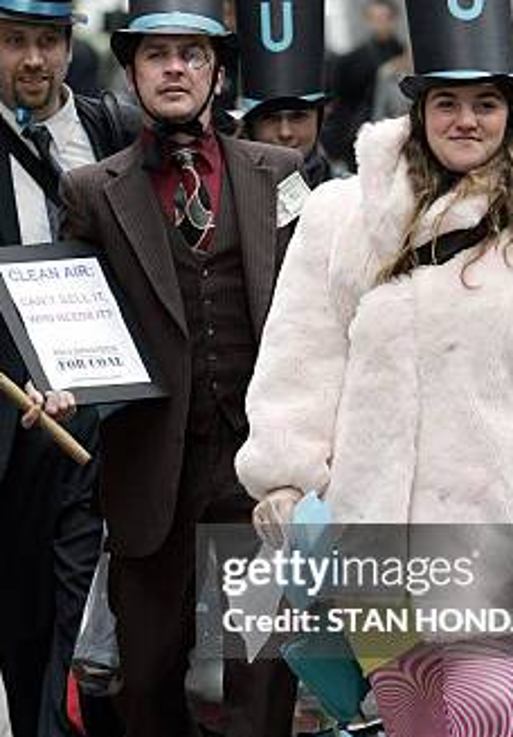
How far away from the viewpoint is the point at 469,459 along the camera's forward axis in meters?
9.05

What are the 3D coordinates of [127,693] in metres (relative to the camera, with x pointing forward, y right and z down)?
(10.37, -0.26, 0.66)

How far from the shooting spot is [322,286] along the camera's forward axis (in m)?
9.32

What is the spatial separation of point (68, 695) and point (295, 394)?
173cm

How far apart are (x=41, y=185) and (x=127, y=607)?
1185mm

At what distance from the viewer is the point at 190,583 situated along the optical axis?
33.5ft

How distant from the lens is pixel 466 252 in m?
9.17

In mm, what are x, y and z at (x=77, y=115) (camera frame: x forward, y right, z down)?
(11262, -394, -558)

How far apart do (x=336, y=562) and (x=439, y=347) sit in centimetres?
44

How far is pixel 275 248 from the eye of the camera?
10.3 meters

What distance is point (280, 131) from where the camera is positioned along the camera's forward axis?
11.7m

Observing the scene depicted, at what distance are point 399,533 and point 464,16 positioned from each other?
0.99 meters

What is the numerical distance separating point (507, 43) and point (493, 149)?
0.22 m

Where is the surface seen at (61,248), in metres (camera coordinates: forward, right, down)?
(10.23, -0.39, -0.24)

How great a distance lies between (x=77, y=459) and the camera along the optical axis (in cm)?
989

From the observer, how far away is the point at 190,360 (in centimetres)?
1016

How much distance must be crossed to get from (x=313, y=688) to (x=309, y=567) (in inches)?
16.3

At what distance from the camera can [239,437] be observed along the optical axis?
10182 millimetres
